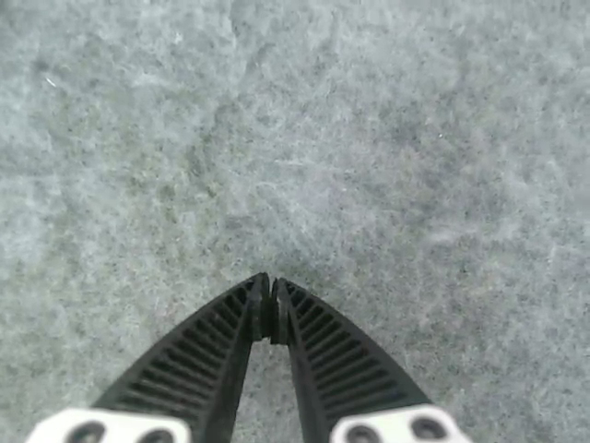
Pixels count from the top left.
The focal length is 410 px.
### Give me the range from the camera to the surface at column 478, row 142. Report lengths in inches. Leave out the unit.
6.5

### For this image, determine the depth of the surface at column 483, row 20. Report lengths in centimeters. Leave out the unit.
17.1

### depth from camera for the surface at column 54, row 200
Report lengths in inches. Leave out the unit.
5.1

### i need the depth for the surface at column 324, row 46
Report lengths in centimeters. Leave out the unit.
15.4

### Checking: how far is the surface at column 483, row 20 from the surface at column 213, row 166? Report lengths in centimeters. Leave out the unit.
12.5

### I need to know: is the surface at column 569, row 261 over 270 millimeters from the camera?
No

